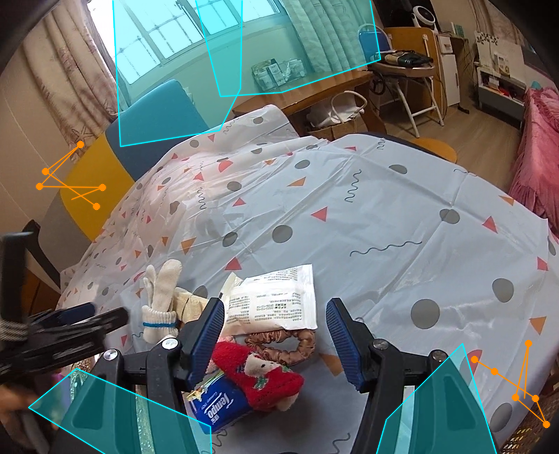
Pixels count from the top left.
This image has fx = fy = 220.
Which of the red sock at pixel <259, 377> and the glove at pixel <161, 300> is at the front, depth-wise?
the red sock
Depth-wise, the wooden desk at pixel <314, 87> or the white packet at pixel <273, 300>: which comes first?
the white packet
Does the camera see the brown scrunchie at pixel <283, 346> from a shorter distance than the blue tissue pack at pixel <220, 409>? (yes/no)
no
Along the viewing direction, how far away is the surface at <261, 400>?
approx. 0.145m
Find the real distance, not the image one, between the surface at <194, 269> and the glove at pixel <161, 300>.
approx. 0.090m
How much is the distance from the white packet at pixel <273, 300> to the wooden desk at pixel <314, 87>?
approx. 0.841m
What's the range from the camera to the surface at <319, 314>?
approx. 0.216m
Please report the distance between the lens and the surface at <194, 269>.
approx. 0.336m
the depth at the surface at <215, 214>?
approx. 0.380m
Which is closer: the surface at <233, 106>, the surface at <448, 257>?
the surface at <448, 257>
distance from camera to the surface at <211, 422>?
approx. 0.154m
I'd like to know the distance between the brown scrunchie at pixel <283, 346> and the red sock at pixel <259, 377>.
approx. 0.054m
